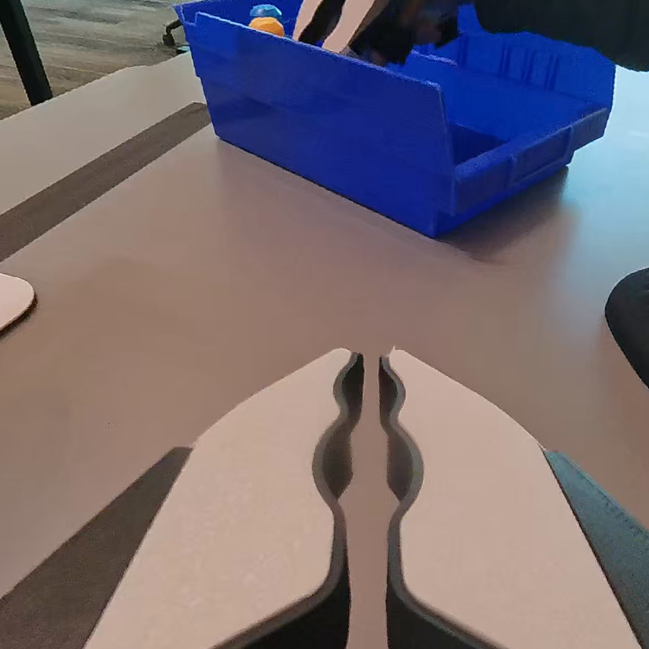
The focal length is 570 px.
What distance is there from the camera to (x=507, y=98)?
20.47 inches

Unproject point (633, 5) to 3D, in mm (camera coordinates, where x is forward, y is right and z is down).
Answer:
(375, 199, -197)

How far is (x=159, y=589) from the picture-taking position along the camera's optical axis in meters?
0.069

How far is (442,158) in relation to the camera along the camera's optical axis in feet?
1.188

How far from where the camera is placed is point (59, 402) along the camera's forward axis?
293mm

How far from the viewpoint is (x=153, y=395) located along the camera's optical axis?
29.4cm

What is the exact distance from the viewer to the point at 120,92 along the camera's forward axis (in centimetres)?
67.0

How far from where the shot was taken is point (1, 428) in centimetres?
28.0

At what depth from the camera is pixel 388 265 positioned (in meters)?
0.384

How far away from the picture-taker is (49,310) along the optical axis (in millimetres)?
356
